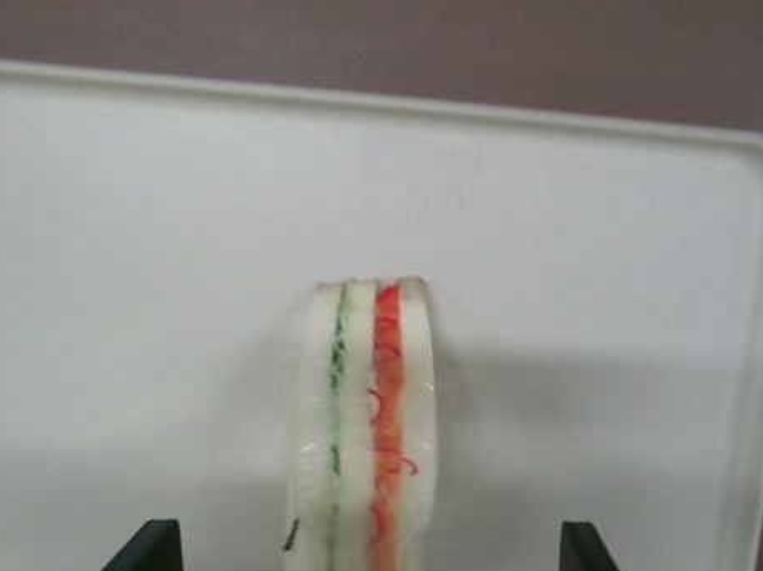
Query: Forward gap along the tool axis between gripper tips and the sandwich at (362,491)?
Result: about 0.070 meters
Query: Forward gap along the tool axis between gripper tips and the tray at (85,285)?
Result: about 0.119 meters
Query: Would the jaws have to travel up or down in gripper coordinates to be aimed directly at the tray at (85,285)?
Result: up
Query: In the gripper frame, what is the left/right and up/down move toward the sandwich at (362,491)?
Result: left 0.010 meters / down 0.020 meters
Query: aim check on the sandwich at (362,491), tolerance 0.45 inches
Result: nope
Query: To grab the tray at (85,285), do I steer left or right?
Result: left
